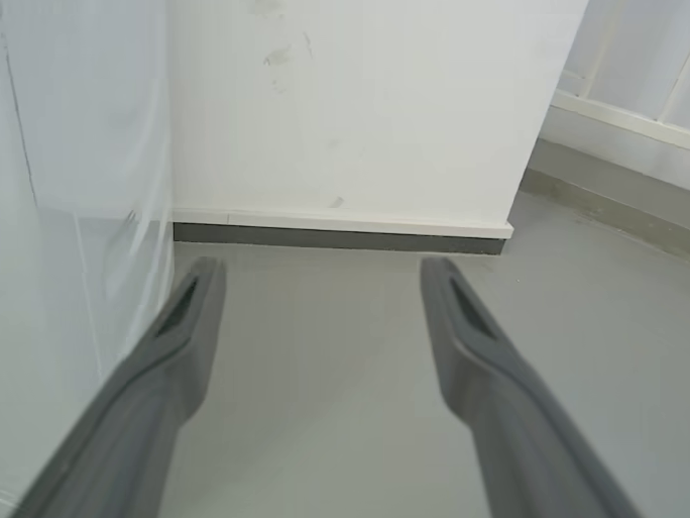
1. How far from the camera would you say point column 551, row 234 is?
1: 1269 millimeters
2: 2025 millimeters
1: 1269 millimeters
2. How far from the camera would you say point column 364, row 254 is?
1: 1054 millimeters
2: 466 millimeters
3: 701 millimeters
1: 1054 millimeters
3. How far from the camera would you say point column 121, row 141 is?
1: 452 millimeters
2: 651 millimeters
1: 452 millimeters
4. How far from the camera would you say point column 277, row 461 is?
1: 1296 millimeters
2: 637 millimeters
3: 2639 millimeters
2: 637 millimeters
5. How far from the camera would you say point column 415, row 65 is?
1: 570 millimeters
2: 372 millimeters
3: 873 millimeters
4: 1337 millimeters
3: 873 millimeters
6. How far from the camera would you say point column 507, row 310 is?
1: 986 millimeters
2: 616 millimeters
1: 986 millimeters
